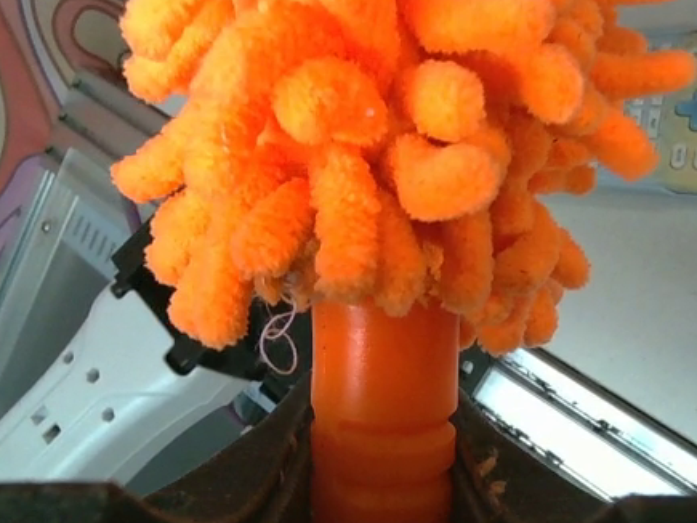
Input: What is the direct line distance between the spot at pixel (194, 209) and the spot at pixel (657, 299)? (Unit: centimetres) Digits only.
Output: 28.2
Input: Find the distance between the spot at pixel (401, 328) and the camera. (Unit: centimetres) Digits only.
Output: 10.1
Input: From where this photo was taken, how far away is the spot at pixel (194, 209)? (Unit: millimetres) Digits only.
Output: 94
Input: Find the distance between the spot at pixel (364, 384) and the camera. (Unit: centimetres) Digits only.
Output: 10.1
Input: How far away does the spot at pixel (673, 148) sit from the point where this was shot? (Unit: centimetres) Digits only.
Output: 30.0
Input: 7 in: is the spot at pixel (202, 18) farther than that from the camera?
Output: no
